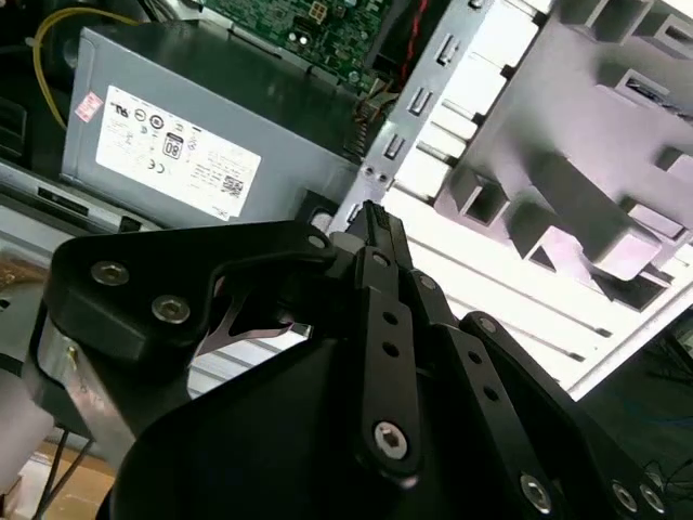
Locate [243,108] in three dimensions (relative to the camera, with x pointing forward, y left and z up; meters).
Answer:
(0.201, 0.048, 0.069)

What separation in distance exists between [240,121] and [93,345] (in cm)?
15.3

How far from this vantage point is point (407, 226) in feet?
1.31

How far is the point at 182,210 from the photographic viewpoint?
0.23 m

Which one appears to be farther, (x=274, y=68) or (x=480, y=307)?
(x=480, y=307)

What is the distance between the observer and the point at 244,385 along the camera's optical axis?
0.07 meters

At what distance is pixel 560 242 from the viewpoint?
1.266 ft

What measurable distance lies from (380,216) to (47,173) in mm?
186

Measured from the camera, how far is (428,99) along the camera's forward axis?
177 millimetres

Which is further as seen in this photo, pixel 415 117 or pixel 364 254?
pixel 415 117

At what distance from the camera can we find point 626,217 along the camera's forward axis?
241mm

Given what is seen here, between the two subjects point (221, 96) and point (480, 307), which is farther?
point (480, 307)

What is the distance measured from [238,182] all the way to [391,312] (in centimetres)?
14.7

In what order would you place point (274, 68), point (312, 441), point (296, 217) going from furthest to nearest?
point (274, 68), point (296, 217), point (312, 441)

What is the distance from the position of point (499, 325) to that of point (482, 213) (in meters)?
0.24

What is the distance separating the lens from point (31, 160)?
23.0cm

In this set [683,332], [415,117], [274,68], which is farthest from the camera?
[683,332]

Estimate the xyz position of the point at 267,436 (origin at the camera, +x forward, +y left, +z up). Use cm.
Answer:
(6.5, 1.2, -2.7)

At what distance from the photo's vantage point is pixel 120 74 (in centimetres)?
19.7

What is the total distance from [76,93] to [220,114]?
0.230 ft

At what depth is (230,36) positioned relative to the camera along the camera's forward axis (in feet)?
1.02

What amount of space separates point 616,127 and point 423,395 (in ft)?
1.11

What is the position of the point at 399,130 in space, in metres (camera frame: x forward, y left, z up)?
(0.186, -0.023, 0.055)
